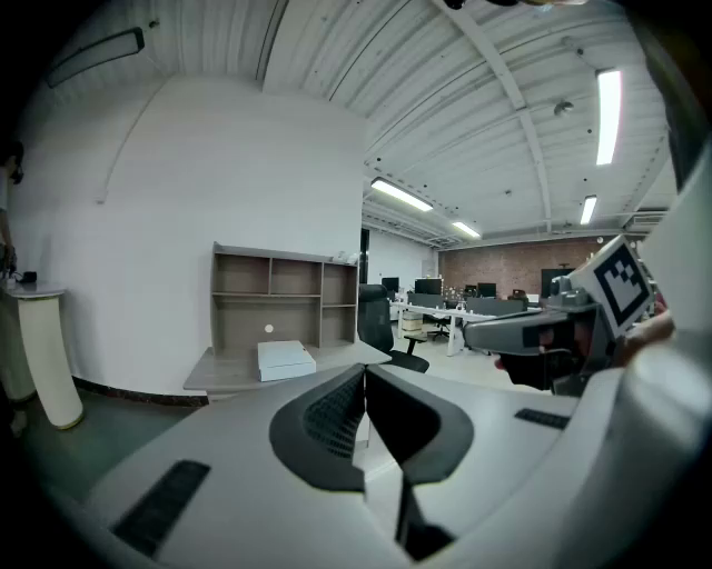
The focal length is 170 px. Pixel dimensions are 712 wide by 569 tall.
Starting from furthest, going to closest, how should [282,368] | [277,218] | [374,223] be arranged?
[374,223] > [277,218] > [282,368]

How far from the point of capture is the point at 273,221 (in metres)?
0.99

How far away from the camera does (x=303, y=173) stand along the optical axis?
107.2 cm

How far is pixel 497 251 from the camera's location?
4348 mm

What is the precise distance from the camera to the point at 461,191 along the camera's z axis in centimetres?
269.9

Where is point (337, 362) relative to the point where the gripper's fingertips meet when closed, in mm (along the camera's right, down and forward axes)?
(-122, 371, 742)

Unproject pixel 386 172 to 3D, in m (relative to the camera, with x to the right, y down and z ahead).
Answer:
(0.453, -1.826, 2.431)

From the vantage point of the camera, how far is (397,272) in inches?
192.11

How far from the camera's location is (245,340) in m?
0.90

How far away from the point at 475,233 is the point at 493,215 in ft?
2.16

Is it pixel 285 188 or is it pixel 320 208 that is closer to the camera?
pixel 285 188

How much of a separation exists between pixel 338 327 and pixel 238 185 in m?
1.22

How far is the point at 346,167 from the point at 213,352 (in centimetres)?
163.0

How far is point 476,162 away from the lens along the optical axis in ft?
6.14

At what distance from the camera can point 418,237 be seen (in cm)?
498.9

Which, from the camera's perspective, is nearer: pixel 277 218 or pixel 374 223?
pixel 277 218

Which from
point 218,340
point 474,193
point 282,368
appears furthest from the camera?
point 474,193

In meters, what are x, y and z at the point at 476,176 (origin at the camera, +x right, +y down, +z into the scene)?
(1.959, -1.806, 2.169)

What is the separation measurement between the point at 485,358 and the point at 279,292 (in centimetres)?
325.2

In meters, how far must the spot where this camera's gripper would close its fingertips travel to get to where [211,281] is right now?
0.97

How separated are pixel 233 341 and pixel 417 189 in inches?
137.50

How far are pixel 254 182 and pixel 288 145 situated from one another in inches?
16.67

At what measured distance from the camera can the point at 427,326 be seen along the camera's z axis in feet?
14.23

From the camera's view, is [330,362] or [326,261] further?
[326,261]

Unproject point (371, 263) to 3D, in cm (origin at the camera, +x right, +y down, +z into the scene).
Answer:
(32.1, -53.8, 438.5)

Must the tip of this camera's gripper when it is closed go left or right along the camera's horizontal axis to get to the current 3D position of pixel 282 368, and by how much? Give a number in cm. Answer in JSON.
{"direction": "left", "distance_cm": 33.2}

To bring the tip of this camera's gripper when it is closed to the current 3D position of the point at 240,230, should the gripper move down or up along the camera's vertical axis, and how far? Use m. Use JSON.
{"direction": "up", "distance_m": 0.385}
